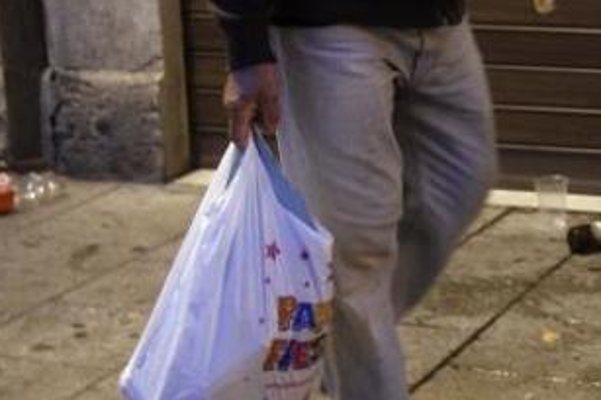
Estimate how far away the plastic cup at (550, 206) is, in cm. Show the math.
Endpoints: (552, 174), (552, 238)
Real size ~ 19.5 cm
Size in pixels = 238 - 174 = 64 px
Focal length ~ 2010 px
Depth = focal length * real size / size in pixels = 2010 * 19.5 / 64 = 612.4 cm
